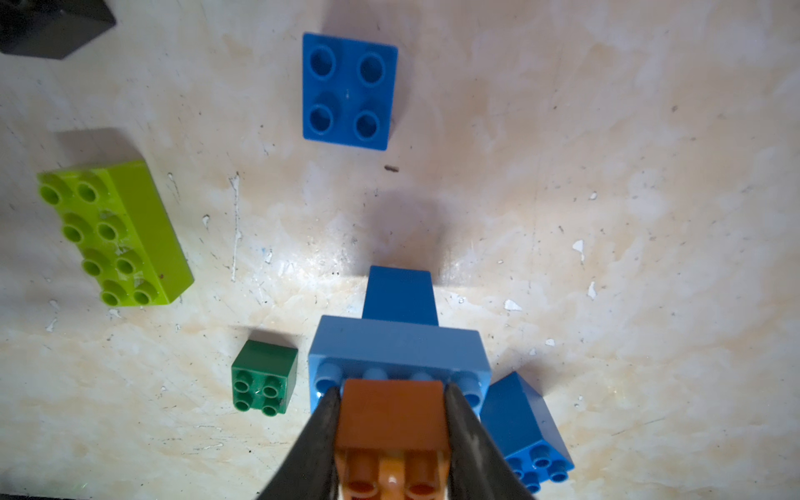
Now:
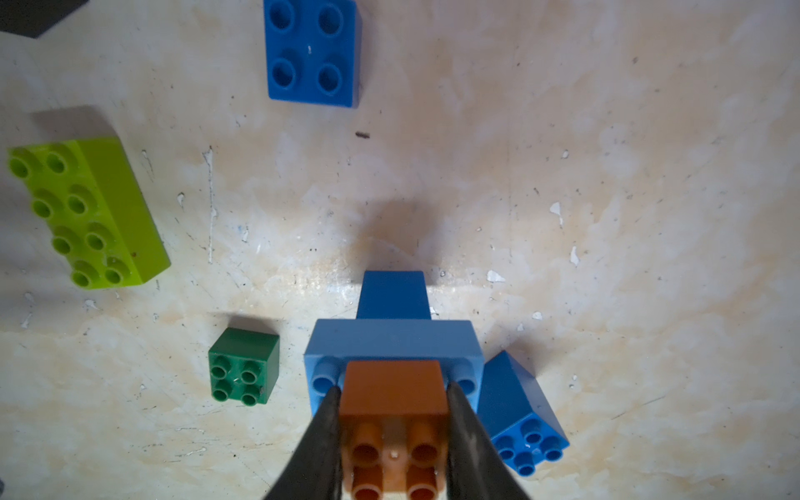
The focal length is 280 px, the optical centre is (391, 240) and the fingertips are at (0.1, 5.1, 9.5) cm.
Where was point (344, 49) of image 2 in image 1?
[384, 96]
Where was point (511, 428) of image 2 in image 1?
[520, 452]
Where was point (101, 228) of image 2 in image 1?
[130, 253]
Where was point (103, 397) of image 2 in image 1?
[126, 395]
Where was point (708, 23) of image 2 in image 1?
[753, 75]
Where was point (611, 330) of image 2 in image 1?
[621, 358]
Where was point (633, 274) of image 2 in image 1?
[648, 309]
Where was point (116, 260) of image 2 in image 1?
[143, 281]
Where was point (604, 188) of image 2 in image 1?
[629, 229]
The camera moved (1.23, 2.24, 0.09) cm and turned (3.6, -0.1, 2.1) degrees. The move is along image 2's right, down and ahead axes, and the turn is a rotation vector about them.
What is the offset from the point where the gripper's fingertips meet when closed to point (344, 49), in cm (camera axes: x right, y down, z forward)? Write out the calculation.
Match in image 1: (384, 96)
Lens distortion: small
With the camera's turn undone = (384, 96) rotated by (-3.6, 0.1, -2.1) degrees = (380, 118)
Shift in y = 118 - 49 = 69 px
Pixels from centre = 118 - 240 = -122 px
Depth = (focal length · move down - pixels from centre · move ahead) / shift = (280 · 2.24 - (-122) · 0.09) / 69 = (627.2 - (-10.98)) / 69 = 638.18 / 69 = 9.2 cm
Right of the camera ≈ -1.5 cm
Down from the camera ≈ -5.9 cm
Offset = (right, down, depth) - fingertips = (-1.5, -5.9, 9.2) - (0.1, 5.1, 9.5) = (-1.6, -11.0, -0.3) cm
Between the fingers? no
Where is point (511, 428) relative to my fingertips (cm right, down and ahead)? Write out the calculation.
Match in image 1: (520, 452)
Lens distortion: small, but non-square pixels can throw off triangulation
Depth ≈ 13.7 cm
Right of the camera ≈ 5.9 cm
Down from the camera ≈ 8.6 cm
Offset = (right, down, depth) - fingertips = (5.9, 8.6, 13.7) - (0.1, 5.1, 9.5) = (5.8, 3.5, 4.2) cm
Between the fingers? no
